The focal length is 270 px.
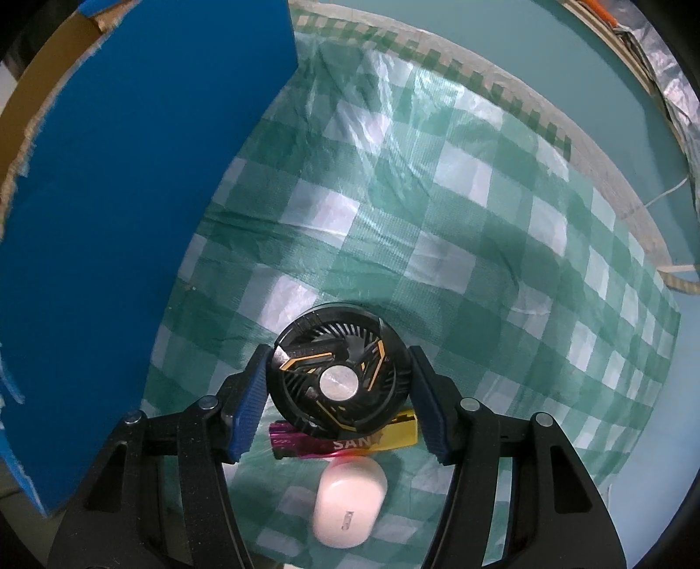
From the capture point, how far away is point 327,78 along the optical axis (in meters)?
0.136

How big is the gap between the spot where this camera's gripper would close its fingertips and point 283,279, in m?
0.048

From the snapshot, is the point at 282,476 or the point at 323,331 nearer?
the point at 323,331

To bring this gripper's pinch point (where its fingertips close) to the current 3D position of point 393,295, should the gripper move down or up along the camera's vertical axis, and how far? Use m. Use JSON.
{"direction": "up", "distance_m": 0.030}

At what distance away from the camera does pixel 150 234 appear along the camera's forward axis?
0.097m

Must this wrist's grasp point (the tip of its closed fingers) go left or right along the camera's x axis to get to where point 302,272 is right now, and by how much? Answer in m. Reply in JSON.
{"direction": "left", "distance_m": 0.019}

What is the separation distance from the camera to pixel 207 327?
134 mm

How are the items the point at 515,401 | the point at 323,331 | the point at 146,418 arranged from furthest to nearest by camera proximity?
the point at 515,401
the point at 323,331
the point at 146,418

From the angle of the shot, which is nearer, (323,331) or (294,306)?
(323,331)

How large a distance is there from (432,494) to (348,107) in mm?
250

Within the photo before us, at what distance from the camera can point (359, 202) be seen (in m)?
0.135

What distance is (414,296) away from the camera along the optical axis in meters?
0.134

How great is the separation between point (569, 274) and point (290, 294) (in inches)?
7.04

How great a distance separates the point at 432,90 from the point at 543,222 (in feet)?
0.363

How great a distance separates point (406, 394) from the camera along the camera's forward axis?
4.04 inches

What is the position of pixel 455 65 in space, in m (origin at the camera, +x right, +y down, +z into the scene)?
(0.084, -0.157, 0.133)

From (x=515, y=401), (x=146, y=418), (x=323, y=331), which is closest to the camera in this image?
(x=146, y=418)

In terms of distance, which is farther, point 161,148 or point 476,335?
point 476,335

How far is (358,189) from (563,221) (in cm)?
14.2

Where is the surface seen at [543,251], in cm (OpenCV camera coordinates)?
(12.8, -2.0, 13.2)

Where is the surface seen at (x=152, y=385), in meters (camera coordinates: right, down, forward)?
(-0.119, 0.065, 0.133)

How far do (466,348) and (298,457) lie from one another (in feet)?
0.372

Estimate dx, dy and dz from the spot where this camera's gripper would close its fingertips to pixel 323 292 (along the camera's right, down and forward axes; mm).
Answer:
(-9, -32, 5)

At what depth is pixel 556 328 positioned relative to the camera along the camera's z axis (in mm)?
131

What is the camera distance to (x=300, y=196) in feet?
0.443

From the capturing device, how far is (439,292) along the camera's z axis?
133 mm

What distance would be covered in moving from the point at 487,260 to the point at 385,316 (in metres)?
0.066
